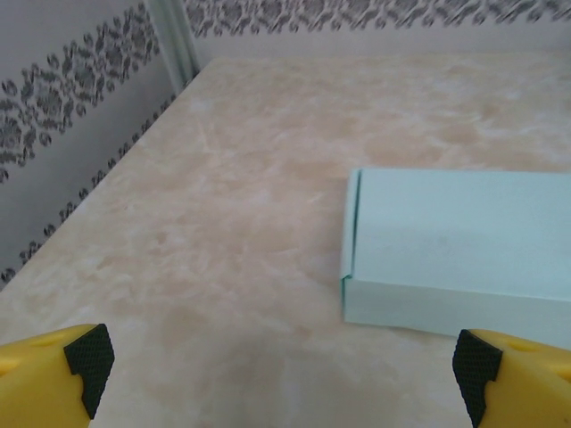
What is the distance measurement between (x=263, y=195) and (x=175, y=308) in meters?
0.124

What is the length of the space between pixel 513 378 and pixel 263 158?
30.5 cm

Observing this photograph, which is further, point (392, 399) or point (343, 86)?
point (343, 86)

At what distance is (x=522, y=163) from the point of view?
301mm

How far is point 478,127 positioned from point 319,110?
16.7 cm

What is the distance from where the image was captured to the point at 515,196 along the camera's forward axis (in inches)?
8.62

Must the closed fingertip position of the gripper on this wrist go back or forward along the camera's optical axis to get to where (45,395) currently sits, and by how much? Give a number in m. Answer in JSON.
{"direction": "back", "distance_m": 0.024}

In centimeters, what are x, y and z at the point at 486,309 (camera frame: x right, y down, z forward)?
(11.0, 4.9, 18.4)

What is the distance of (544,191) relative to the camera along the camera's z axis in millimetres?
219

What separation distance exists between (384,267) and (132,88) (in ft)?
1.416

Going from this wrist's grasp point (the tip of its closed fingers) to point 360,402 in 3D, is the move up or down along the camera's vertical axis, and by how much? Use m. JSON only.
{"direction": "down", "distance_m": 0.066}

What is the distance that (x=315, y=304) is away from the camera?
0.761ft

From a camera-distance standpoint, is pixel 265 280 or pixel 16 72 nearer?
pixel 265 280

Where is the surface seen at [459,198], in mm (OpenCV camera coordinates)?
(115, -12, 224)

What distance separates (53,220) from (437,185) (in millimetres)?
376

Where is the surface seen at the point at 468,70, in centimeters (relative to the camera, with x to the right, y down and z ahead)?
(23.3, -18.0, 42.8)

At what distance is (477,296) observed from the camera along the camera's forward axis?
0.179 m

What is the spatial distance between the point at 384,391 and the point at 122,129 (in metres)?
0.433

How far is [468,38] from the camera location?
0.451 metres

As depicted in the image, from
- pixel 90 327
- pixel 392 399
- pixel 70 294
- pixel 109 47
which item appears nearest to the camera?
pixel 90 327

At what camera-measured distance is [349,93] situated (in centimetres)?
42.8

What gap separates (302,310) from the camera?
230mm

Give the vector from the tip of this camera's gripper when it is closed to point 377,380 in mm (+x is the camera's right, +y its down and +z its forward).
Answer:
(54, 57, 100)

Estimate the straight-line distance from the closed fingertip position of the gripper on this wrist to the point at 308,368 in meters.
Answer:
0.123

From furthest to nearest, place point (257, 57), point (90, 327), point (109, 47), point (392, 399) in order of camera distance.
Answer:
point (257, 57)
point (109, 47)
point (392, 399)
point (90, 327)

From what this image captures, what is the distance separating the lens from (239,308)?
238mm

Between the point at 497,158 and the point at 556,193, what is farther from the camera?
the point at 497,158
